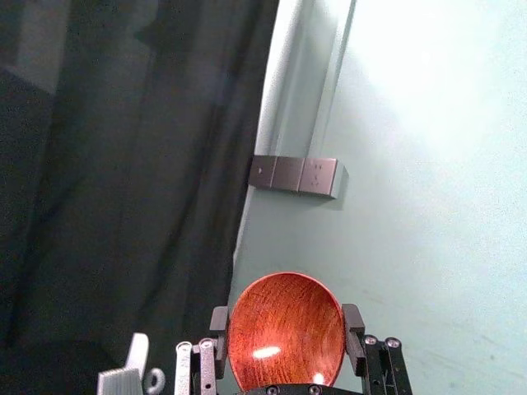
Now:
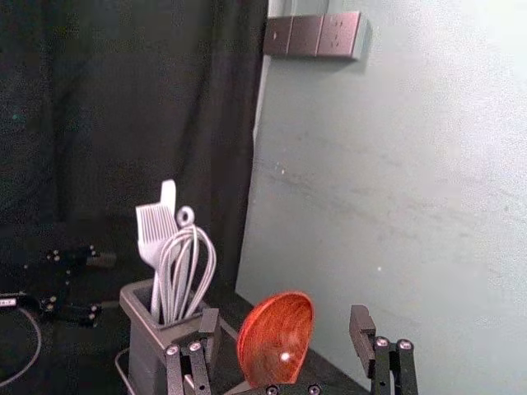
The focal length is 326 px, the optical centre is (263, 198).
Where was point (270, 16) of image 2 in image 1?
[256, 153]
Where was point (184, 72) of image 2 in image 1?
[172, 197]
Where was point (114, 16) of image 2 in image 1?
[114, 146]
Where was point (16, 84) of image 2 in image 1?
[1, 202]
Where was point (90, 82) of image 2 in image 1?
[78, 202]
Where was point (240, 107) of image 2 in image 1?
[223, 231]
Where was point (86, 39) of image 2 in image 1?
[82, 164]
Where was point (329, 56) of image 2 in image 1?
[310, 192]
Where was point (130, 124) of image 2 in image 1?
[109, 244]
